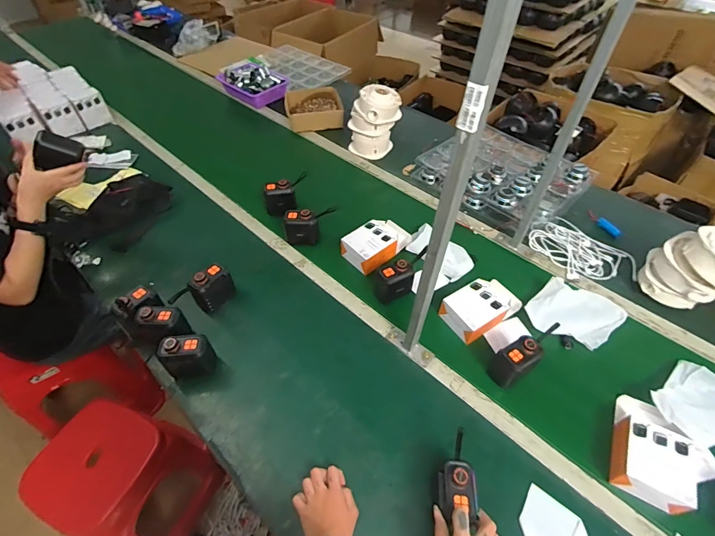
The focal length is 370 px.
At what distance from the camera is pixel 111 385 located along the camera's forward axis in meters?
1.385

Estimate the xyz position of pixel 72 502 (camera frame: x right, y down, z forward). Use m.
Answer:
(-0.718, 0.591, 0.929)

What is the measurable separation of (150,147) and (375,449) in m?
1.281

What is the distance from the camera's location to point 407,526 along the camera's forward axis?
61.1 centimetres

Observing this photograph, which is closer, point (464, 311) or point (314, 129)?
point (464, 311)

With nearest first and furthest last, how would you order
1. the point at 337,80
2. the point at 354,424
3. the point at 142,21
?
the point at 354,424 < the point at 337,80 < the point at 142,21

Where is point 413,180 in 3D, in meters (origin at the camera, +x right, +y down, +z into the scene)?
(0.190, -0.298, 1.254)

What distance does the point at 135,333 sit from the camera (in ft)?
2.765

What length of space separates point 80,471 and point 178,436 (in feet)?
0.762

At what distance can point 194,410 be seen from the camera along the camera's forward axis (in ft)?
2.451

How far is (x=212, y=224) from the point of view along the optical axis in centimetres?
110.6

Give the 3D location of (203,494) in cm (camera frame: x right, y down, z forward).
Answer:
(-51.1, 75.1, 122.4)

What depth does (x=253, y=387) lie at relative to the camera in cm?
76.7

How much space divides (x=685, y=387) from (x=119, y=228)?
1445 mm

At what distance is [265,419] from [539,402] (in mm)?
575

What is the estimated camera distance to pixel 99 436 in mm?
1011

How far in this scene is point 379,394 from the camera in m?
0.748

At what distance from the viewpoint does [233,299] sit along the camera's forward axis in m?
0.912

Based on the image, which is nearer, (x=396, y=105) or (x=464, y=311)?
(x=464, y=311)

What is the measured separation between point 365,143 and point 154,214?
2.385ft

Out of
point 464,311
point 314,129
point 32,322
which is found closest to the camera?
point 464,311

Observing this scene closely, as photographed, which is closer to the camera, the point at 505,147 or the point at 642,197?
the point at 505,147

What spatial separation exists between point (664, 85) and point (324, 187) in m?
1.808
